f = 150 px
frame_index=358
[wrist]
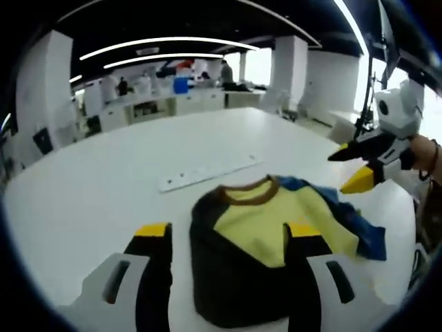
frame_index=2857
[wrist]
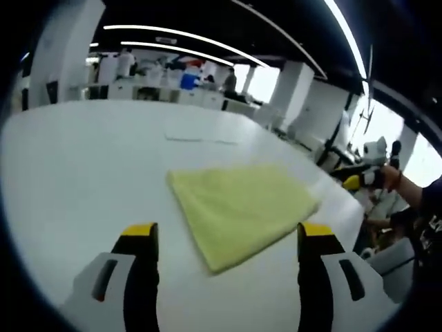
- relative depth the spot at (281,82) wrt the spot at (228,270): 3.84 metres.
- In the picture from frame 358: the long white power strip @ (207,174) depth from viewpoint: 0.34 metres.
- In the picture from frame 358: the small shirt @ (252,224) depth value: 0.22 metres.
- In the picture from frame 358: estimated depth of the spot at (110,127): 1.53 metres.
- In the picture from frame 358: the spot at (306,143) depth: 0.52 metres.
